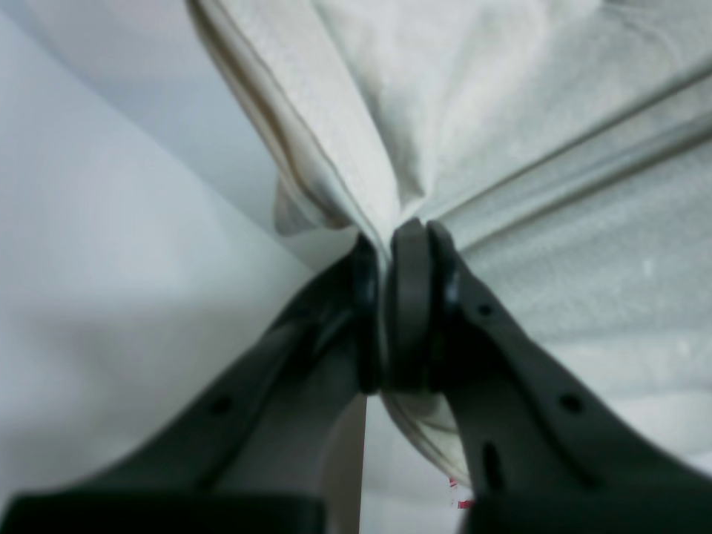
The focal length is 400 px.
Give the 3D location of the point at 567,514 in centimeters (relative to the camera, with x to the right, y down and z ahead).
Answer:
(2.2, 2.5, 3.9)

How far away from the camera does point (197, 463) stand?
56mm

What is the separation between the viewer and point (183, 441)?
0.060 m

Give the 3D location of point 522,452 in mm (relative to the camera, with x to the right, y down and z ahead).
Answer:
(28, 31, 64)

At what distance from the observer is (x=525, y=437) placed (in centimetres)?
6.2

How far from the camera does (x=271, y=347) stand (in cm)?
7.7

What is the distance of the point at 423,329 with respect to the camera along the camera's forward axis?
94mm

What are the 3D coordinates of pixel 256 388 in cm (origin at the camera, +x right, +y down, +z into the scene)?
(-1.6, 2.0, 6.8)

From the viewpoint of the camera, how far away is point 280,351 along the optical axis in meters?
0.076

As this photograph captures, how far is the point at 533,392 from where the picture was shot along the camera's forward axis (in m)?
0.062

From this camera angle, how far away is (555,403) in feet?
0.198

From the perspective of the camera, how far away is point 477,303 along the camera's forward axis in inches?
3.49
